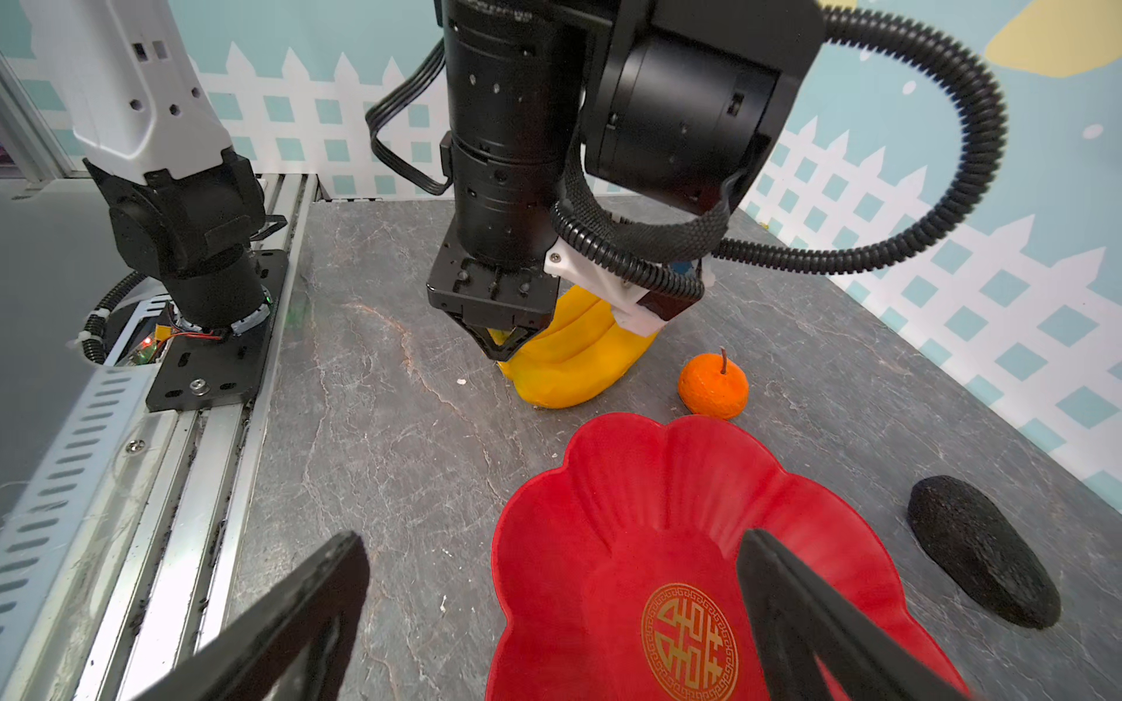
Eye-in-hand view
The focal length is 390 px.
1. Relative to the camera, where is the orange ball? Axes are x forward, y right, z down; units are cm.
[35.3, 14.4, 4.0]
